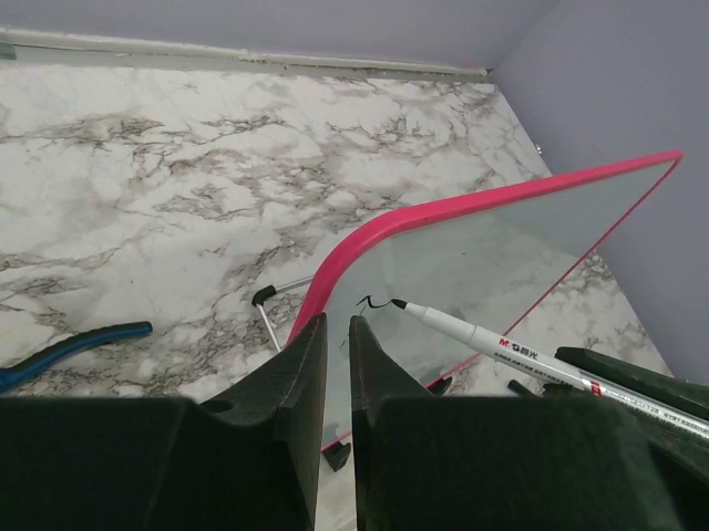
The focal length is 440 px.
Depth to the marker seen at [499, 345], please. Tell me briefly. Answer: The camera is 17.1cm from the marker seen at [499, 345].
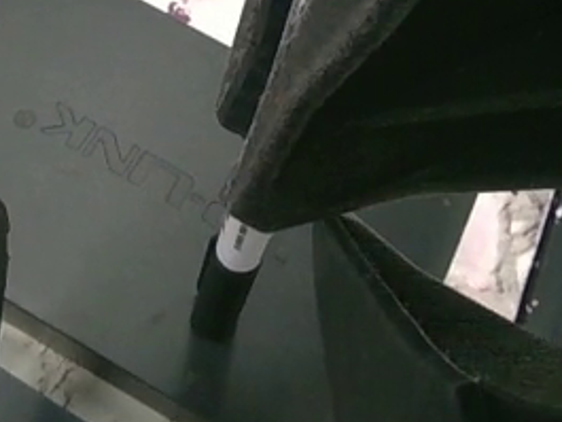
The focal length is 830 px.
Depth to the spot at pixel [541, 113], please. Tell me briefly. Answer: The camera is 11.5cm from the spot at pixel [541, 113].
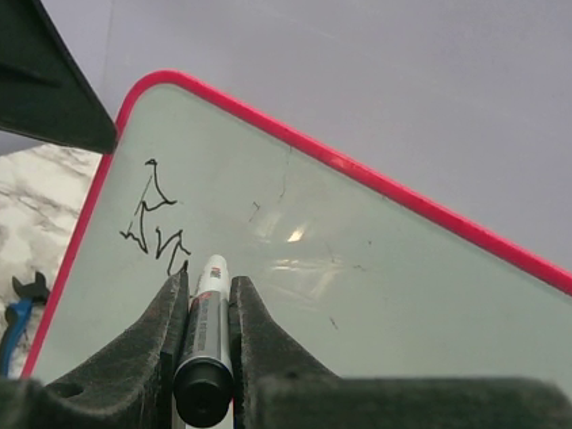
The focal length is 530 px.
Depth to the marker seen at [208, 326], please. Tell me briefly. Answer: The camera is 11.1cm from the marker seen at [208, 326].
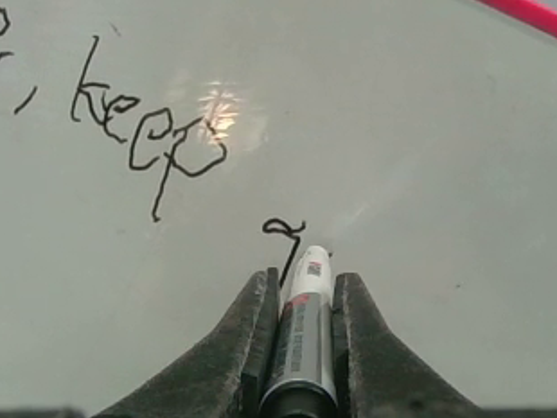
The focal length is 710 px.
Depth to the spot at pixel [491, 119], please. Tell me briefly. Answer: The camera is 19.3cm from the spot at pixel [491, 119].
